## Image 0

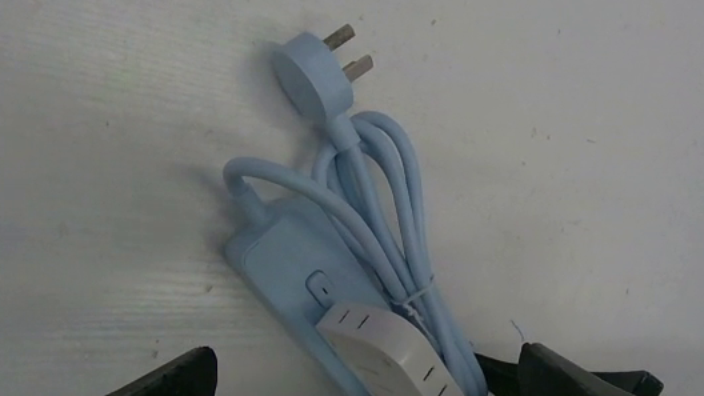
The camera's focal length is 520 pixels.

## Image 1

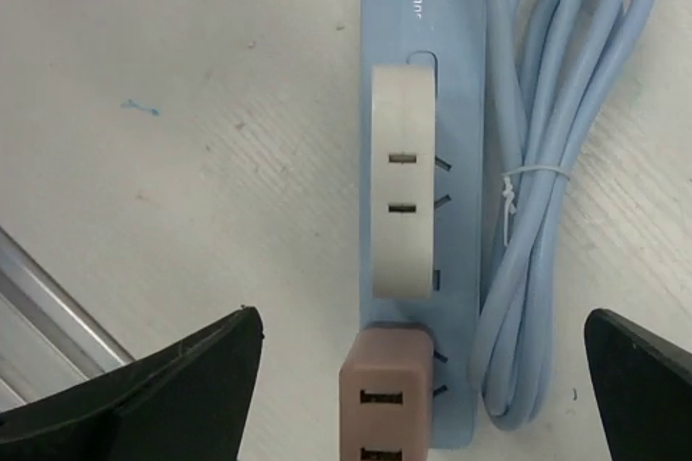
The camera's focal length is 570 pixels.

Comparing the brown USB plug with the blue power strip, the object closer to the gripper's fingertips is the brown USB plug.
